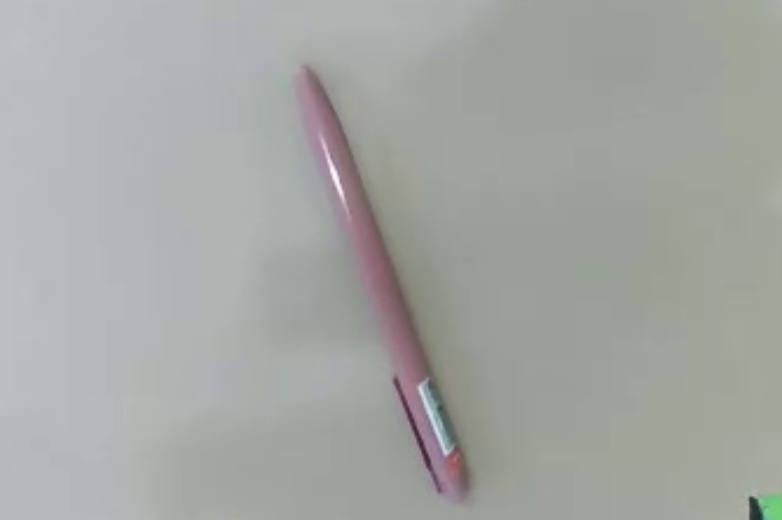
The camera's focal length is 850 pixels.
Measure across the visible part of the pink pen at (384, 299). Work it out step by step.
Actual size ≈ 14.2 cm
Endpoints: (301, 69), (455, 497)
Apparent size = √((455 − 301)² + (497 − 69)²) = 455 px
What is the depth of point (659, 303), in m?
0.245
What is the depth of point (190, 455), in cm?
28.1
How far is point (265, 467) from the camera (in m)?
0.280
